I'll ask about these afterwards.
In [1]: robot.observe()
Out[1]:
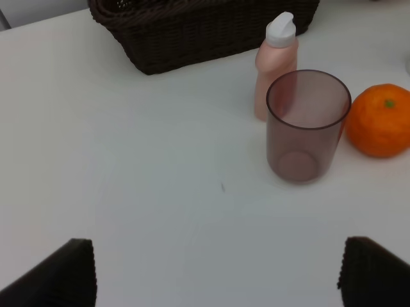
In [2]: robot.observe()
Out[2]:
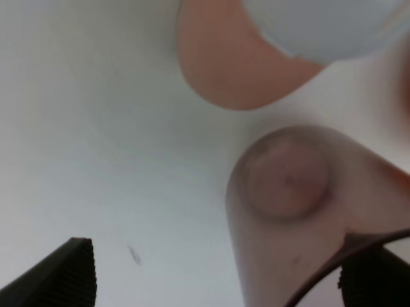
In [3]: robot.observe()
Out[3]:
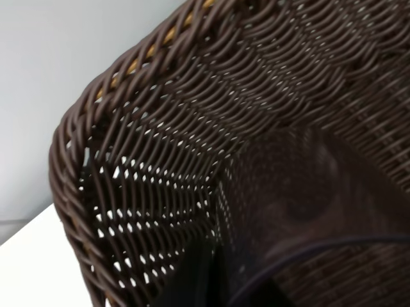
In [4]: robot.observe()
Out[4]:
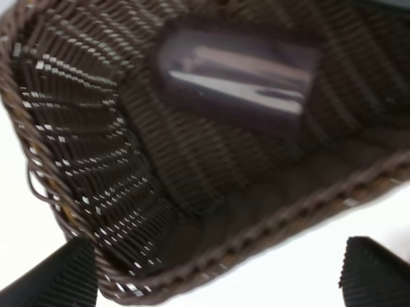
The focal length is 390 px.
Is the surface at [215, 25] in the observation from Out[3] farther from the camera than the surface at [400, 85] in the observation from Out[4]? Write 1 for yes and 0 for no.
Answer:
0
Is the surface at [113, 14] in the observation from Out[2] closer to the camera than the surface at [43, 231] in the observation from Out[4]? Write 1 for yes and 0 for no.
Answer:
1
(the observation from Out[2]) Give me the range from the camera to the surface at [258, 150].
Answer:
0.173m.
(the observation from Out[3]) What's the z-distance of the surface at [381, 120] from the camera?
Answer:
0.209m.
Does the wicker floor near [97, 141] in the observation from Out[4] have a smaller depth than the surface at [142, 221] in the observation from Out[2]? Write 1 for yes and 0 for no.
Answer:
0
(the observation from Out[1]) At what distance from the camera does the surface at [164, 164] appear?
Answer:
0.424m.
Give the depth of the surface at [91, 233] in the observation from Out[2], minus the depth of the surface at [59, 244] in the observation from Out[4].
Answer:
-0.149m.
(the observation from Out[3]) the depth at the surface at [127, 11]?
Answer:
0.260m.
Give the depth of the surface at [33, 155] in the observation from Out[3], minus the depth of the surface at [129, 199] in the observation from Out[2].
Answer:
0.120m.
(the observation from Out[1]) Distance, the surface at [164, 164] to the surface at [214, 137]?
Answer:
0.066m.
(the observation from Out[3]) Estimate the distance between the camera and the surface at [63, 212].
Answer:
0.165m.
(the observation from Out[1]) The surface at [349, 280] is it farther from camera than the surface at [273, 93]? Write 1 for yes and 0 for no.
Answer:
0
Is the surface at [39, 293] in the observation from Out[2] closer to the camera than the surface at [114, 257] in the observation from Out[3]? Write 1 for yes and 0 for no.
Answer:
1
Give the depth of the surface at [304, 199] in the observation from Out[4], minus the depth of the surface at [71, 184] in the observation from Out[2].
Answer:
0.027m.
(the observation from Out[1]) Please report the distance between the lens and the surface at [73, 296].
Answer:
0.096m.
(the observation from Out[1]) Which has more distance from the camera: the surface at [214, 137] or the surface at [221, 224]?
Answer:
The surface at [214, 137].
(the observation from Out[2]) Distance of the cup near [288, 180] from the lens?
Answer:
0.177m.
